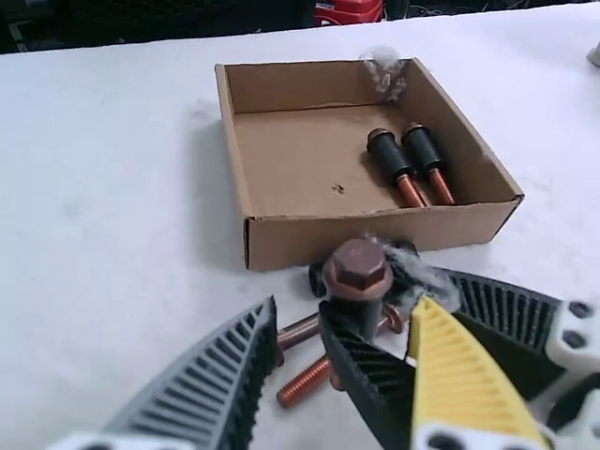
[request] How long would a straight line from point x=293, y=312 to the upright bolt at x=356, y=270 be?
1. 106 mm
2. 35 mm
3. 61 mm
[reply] 1
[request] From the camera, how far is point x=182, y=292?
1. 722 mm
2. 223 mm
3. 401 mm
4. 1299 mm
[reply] 2
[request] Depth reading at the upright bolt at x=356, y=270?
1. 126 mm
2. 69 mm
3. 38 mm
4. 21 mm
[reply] 1
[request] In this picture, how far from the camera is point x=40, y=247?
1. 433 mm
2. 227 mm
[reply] 2
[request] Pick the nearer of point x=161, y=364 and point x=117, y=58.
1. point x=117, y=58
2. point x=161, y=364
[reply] 2
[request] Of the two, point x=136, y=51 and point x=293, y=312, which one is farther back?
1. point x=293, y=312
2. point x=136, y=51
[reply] 2
